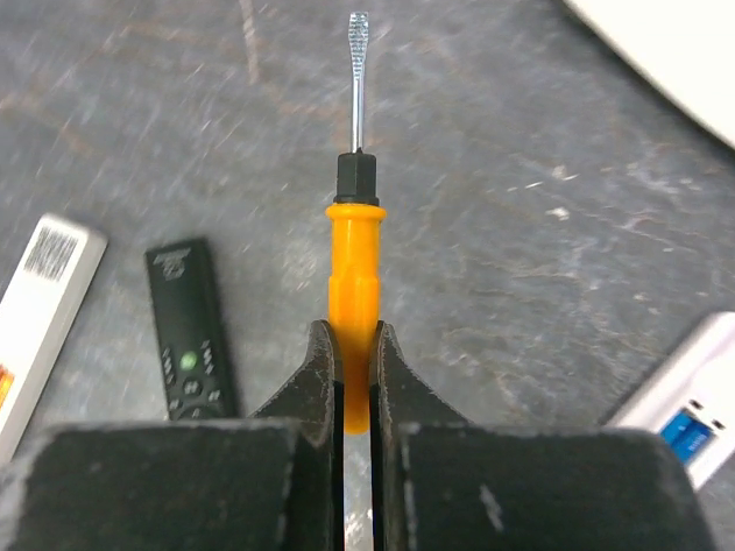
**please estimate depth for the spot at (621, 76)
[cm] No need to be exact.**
28

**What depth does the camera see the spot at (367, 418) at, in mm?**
140

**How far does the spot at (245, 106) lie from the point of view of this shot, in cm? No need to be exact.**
29

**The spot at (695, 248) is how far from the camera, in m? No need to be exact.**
0.26

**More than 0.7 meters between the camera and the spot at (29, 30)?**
no

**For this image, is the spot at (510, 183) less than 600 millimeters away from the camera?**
yes

